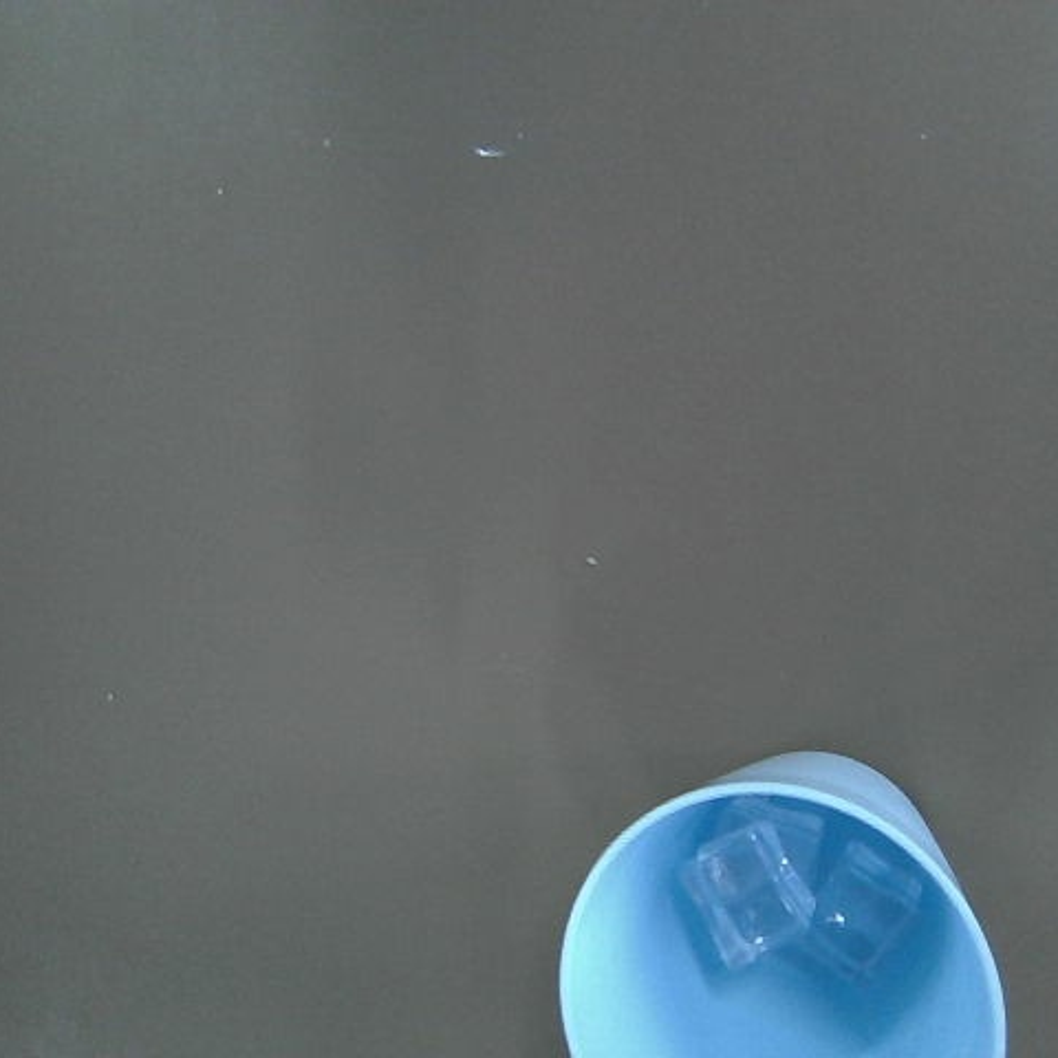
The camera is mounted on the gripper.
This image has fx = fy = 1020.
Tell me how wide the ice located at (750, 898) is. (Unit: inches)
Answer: I'd estimate 1.0 inches.
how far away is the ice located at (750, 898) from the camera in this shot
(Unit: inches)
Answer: Estimated at 9.8 inches.
